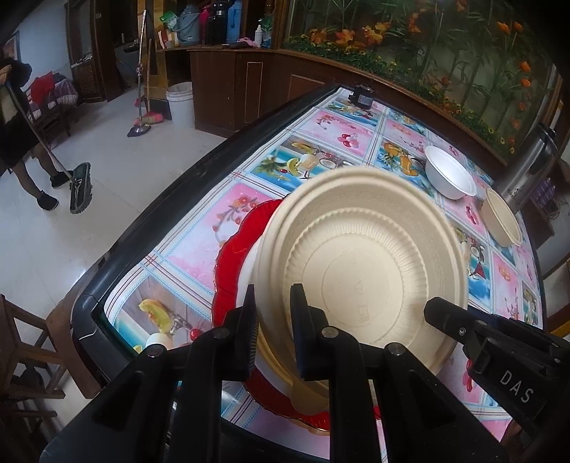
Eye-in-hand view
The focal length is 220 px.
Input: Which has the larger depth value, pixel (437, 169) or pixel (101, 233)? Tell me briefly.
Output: Pixel (101, 233).
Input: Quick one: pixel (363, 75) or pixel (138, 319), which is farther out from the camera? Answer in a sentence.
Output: Pixel (363, 75) is more distant.
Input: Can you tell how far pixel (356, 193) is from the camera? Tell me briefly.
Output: 143 millimeters from the camera.
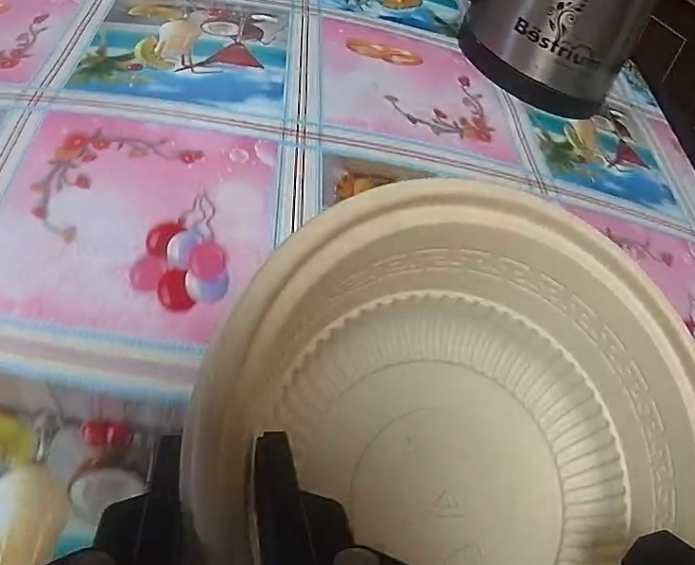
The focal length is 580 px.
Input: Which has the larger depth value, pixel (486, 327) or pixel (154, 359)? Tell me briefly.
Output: Pixel (154, 359).
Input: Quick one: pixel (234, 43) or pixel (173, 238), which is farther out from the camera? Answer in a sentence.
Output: Pixel (234, 43) is more distant.
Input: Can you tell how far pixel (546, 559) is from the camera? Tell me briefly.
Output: 151 millimeters from the camera.
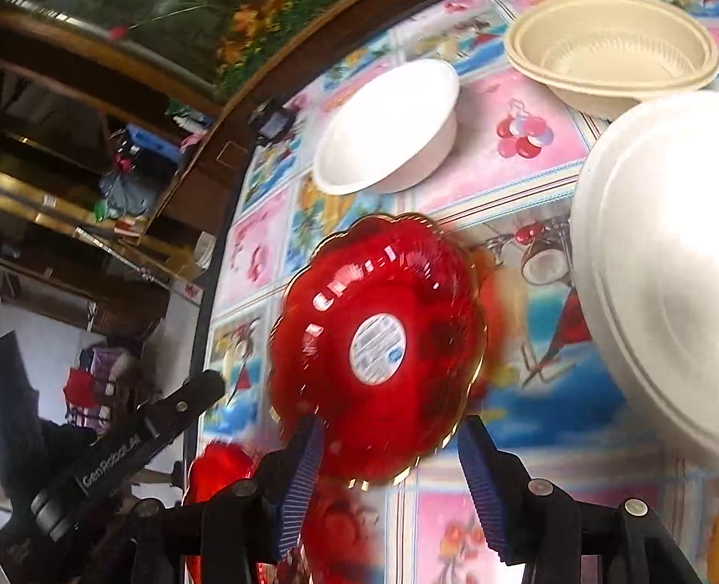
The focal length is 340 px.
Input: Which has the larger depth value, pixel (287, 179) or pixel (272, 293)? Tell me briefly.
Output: Pixel (287, 179).
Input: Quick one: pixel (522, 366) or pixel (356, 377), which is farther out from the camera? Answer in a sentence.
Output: Pixel (356, 377) is more distant.
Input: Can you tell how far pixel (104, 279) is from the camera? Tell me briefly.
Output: 3020 millimeters from the camera.
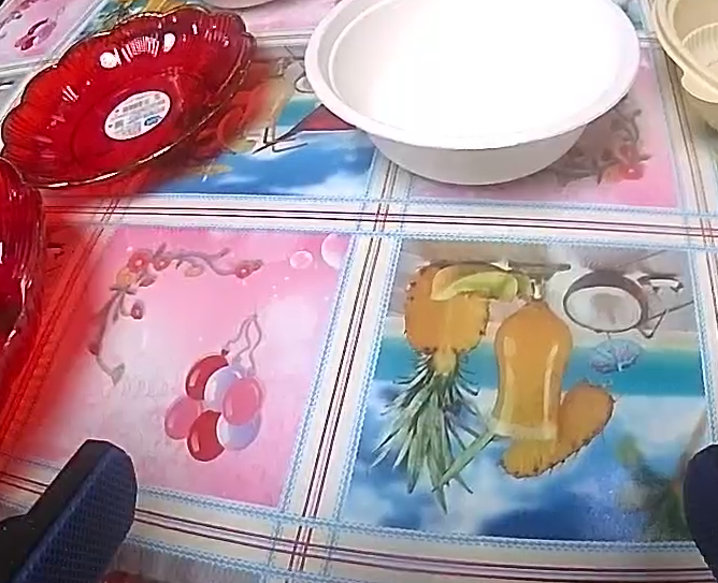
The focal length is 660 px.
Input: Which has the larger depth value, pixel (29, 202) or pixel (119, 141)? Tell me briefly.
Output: Pixel (119, 141).
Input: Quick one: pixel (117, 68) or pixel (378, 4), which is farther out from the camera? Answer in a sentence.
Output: Pixel (117, 68) is more distant.
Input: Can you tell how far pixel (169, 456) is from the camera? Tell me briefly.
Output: 238 millimeters from the camera.
